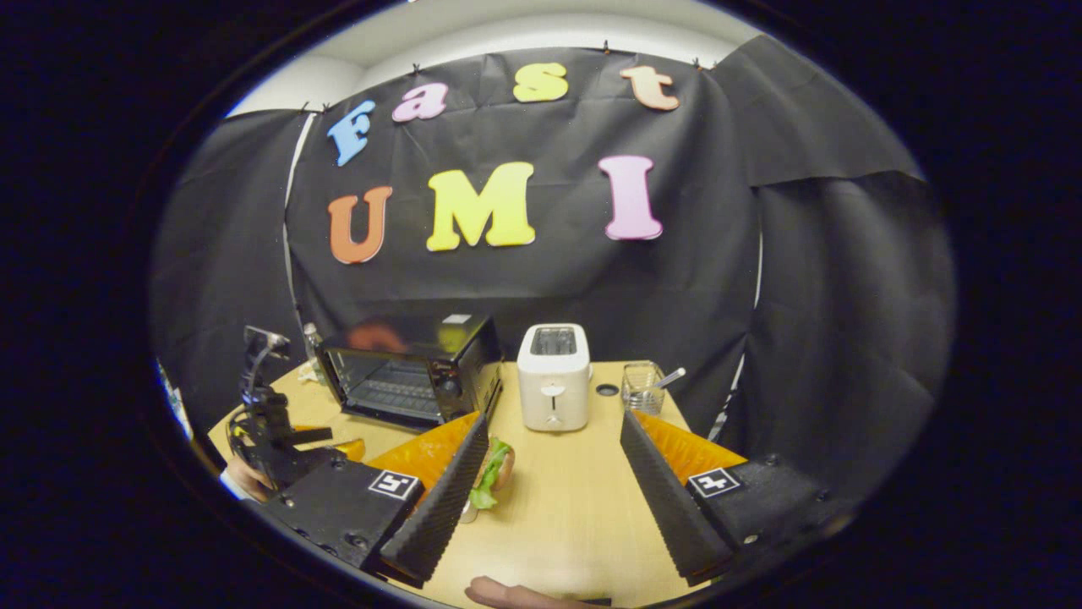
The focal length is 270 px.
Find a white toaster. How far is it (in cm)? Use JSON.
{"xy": [543, 394], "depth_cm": 43.8}
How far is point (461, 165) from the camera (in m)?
0.74
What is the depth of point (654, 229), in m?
0.71
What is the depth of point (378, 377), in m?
0.53
